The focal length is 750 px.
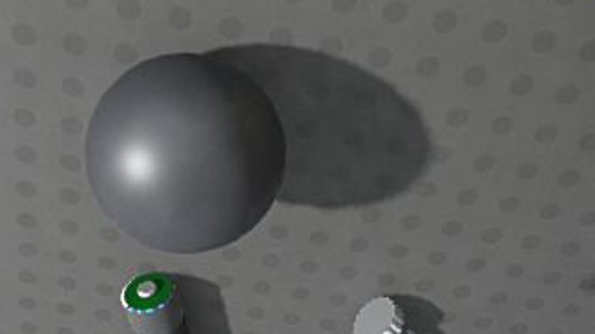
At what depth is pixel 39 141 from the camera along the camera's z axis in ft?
0.563

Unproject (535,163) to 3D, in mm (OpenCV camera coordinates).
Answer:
(55, -1, 176)

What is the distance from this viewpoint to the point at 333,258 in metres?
0.194

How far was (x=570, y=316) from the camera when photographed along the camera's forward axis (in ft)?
0.681

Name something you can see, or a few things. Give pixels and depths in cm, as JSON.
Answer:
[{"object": "bolt", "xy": [386, 329], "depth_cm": 19.2}, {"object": "ball", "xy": [185, 152], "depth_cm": 12.9}]

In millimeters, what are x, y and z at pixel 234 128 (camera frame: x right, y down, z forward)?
(-11, -7, 133)

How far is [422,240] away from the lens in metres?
0.190

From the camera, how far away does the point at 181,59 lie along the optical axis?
0.457ft

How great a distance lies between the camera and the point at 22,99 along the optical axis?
165 mm

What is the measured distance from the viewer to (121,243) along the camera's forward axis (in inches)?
7.51

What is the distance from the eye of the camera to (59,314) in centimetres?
20.7
